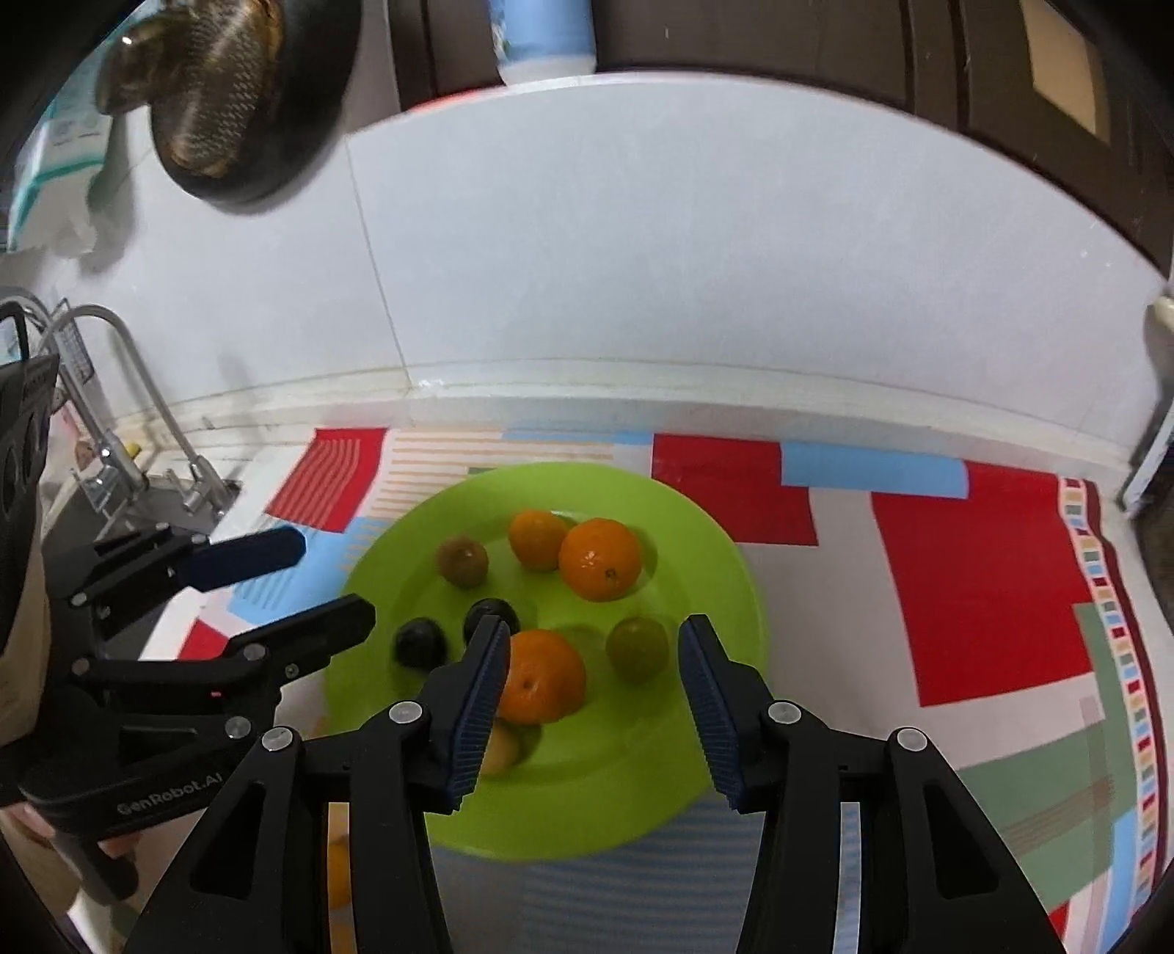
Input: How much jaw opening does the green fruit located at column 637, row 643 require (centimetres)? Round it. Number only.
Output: 3
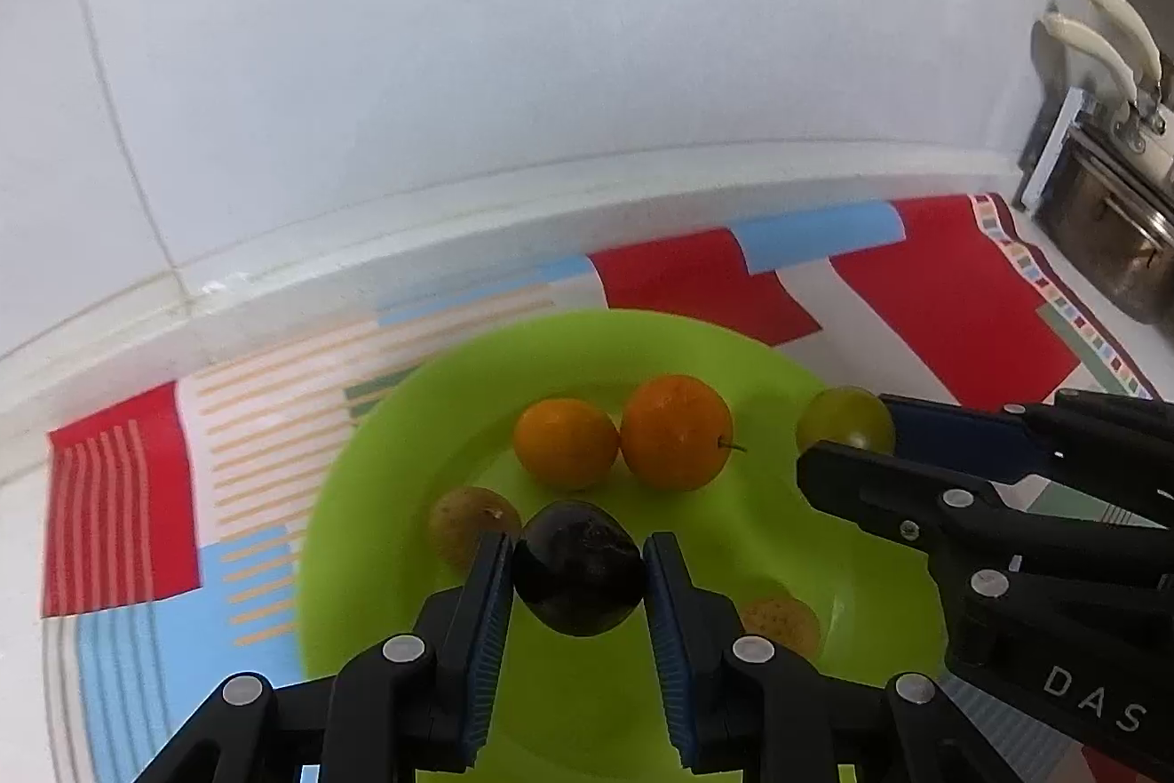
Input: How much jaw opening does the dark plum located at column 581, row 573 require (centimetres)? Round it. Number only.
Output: 3
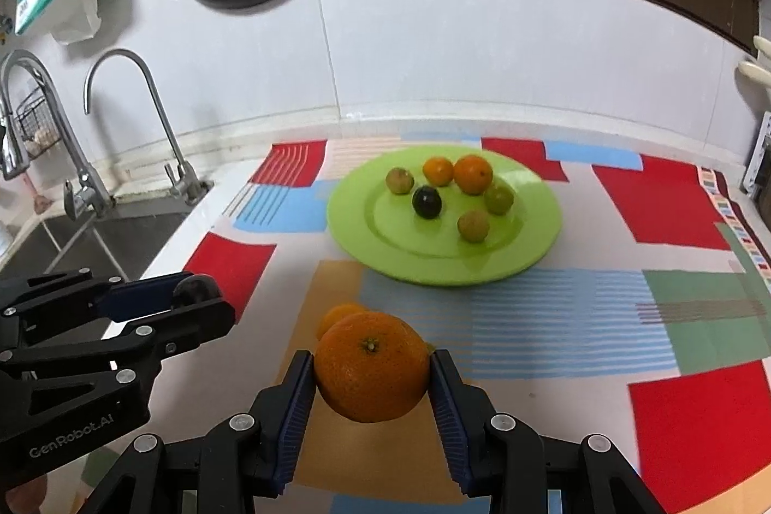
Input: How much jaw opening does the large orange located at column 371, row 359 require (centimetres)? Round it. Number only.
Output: 4
